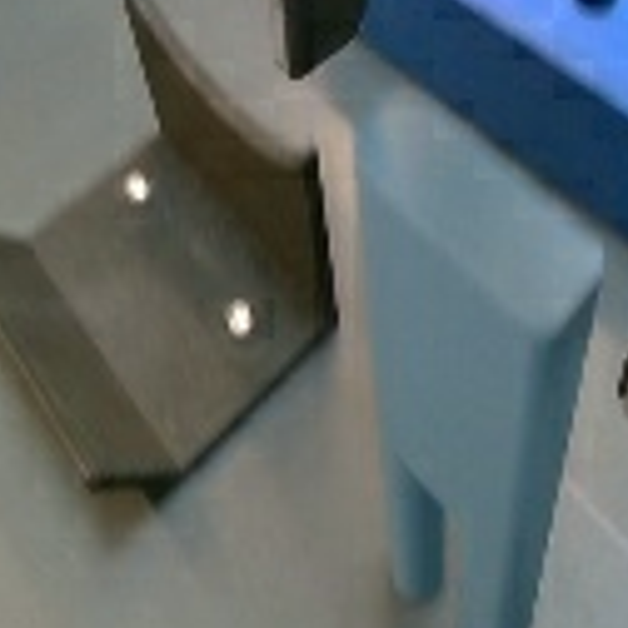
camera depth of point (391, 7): 37.1 cm
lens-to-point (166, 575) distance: 28.2 cm
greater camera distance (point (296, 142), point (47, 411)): point (296, 142)
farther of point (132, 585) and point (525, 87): point (525, 87)
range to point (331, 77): 39.4 cm
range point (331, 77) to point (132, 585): 20.8 cm
